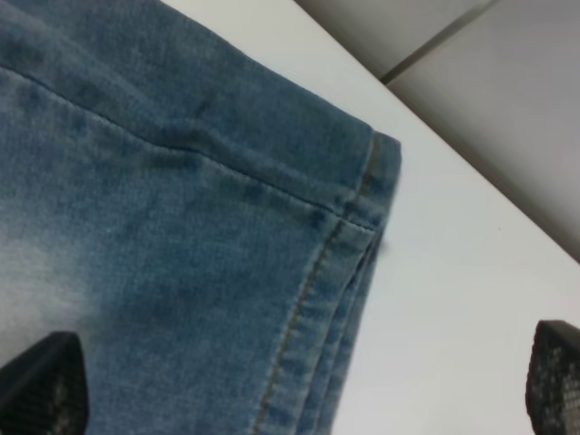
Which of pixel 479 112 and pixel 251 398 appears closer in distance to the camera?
pixel 251 398

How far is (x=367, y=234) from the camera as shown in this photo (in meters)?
0.273

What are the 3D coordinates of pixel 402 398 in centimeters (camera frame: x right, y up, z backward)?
(5.3, -8.6, -27.4)

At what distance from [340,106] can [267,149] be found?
46mm

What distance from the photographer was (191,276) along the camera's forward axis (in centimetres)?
24.2

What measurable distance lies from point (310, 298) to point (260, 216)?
4.4 centimetres

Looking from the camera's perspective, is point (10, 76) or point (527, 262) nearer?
point (10, 76)

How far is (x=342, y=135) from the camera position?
27.8cm

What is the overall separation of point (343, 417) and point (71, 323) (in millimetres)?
126

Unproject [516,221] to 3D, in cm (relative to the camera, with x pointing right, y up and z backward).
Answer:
(12.2, -0.2, -31.3)

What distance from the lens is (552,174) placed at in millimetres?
306

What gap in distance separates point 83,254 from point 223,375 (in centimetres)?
7.7

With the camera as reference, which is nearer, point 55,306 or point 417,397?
point 55,306

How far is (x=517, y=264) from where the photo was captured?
30.7cm

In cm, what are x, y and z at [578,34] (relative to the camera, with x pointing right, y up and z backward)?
(11.6, 7.4, -23.4)

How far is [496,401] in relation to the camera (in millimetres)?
290

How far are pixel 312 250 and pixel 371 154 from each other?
0.186 feet

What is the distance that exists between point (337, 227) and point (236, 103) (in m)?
0.074

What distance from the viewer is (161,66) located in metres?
0.255

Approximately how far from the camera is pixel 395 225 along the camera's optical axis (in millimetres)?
286

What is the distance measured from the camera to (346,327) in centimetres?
26.7
